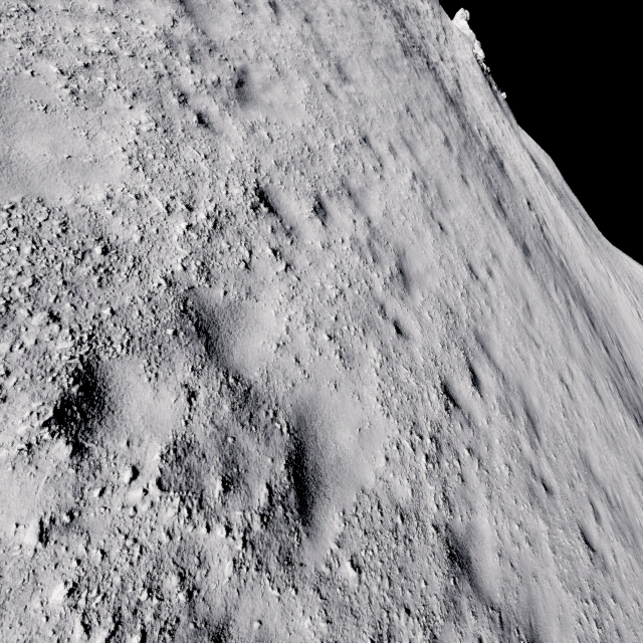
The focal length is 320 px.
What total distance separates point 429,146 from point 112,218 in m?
9.82

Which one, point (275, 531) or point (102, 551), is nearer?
point (102, 551)

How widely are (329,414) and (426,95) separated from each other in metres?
13.5

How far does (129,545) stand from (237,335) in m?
1.86

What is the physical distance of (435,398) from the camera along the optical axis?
496cm

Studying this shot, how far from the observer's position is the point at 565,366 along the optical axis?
9500mm

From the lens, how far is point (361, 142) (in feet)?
23.6

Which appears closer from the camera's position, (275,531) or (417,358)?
(275,531)

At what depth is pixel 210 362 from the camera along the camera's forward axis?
3066mm

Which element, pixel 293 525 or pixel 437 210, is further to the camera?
pixel 437 210

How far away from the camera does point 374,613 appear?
9.62ft

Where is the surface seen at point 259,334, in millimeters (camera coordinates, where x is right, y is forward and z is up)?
(-679, 3531, -138)

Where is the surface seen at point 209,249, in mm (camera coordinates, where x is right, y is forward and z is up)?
(-1256, 3604, 805)

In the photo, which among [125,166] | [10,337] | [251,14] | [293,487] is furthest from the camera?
[251,14]

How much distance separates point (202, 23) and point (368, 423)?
692cm

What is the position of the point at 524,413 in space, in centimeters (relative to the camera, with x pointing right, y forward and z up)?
(421, 666, -190)

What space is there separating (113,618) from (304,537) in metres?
1.45

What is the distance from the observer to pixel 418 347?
17.3ft

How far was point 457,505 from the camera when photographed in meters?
4.25

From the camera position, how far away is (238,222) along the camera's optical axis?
4031mm

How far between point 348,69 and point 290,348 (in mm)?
8417

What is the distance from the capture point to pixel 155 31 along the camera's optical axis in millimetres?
4605

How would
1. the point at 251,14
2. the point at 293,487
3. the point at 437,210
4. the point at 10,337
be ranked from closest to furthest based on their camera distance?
the point at 10,337 < the point at 293,487 < the point at 251,14 < the point at 437,210
